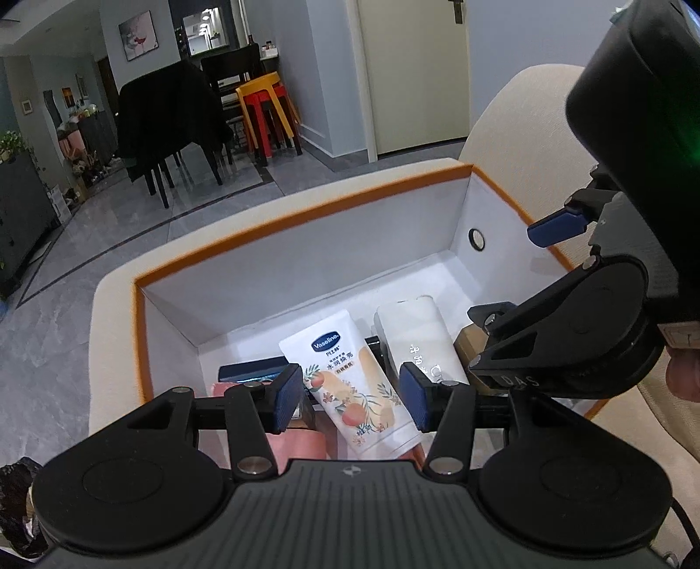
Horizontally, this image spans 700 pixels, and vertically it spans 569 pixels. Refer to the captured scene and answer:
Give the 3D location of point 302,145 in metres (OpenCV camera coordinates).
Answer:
(-0.342, -1.030, 2.138)

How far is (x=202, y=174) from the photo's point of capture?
215.7 cm

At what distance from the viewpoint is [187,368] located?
254 mm

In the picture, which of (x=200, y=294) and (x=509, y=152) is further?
(x=509, y=152)

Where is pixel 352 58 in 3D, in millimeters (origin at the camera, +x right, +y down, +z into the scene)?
(8, -1181, 1355)

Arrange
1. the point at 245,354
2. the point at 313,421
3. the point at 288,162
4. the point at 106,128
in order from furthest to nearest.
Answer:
1. the point at 106,128
2. the point at 288,162
3. the point at 245,354
4. the point at 313,421

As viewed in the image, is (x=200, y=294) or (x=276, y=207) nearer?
(x=200, y=294)

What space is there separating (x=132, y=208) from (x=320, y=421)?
96.37 inches

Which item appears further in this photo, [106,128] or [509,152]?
[106,128]

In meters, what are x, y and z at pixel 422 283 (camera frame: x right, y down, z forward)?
(0.074, -0.009, 0.331)

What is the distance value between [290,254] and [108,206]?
9.446 ft

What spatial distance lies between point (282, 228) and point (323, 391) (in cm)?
12.5

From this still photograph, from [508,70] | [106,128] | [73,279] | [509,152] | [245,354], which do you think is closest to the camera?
[245,354]

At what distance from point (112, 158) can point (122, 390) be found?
562.7cm

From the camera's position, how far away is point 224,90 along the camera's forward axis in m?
1.91

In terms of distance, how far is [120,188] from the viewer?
8.225ft

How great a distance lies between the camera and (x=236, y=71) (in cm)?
182.5

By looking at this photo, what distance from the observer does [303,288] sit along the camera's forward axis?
30.8cm

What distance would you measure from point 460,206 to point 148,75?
1.88 meters

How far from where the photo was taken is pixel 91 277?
4.478ft

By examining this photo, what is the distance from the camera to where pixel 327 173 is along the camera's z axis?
175.5 centimetres

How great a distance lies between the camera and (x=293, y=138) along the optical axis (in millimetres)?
2020

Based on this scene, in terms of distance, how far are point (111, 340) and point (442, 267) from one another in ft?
1.31
